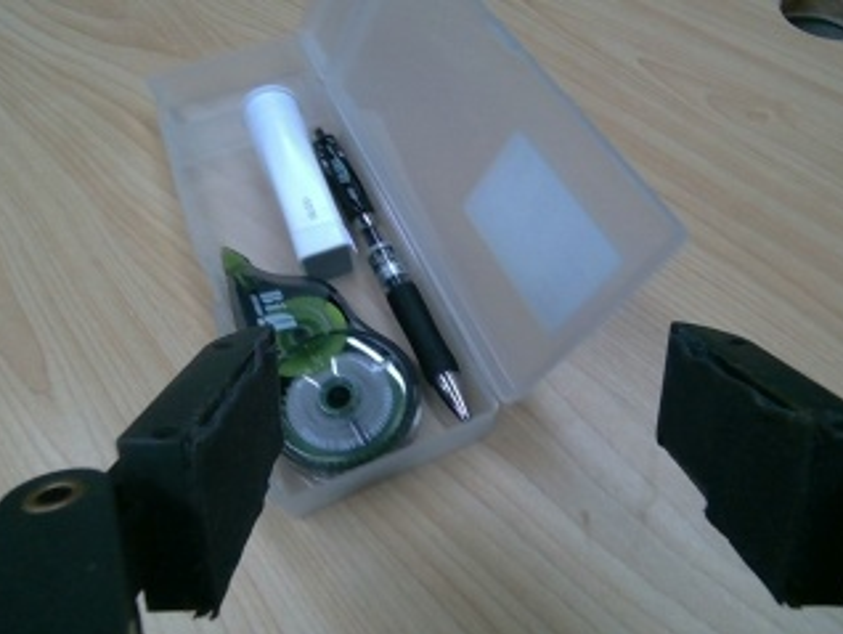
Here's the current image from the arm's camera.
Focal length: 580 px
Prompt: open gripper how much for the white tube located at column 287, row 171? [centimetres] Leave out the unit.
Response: 2.0

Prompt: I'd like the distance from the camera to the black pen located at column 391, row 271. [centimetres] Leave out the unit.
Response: 20.8

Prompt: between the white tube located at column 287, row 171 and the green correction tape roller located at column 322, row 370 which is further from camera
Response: white tube

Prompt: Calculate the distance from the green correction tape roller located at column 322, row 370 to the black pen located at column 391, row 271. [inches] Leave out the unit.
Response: 1.8

